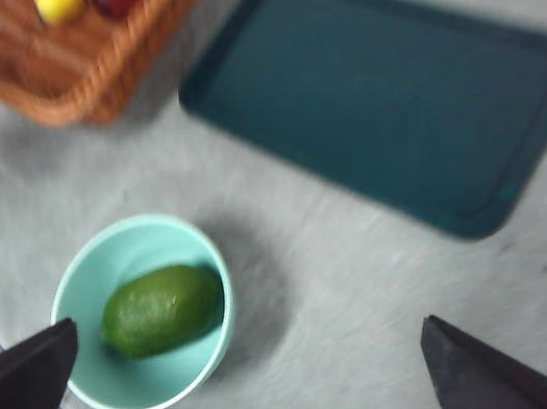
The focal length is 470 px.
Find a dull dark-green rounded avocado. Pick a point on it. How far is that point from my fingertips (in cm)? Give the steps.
Where the fingertips would meet: at (252, 331), depth ≈ 12.3 cm
Dull dark-green rounded avocado: at (163, 308), depth ≈ 28.7 cm
Ahead = object depth - fingertip depth = 28.7 - 12.3 = 16.4 cm
Right of the fingertips ≈ -5.4 cm
Down from the fingertips ≈ 2.5 cm
Straight-line distance = sqrt(ahead^2 + right^2 + down^2) = sqrt(16.4^2 + (-5.4)^2 + 2.5^2) = 17.4 cm
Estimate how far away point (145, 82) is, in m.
0.42
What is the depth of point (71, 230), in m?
0.39
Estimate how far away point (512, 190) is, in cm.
29.2
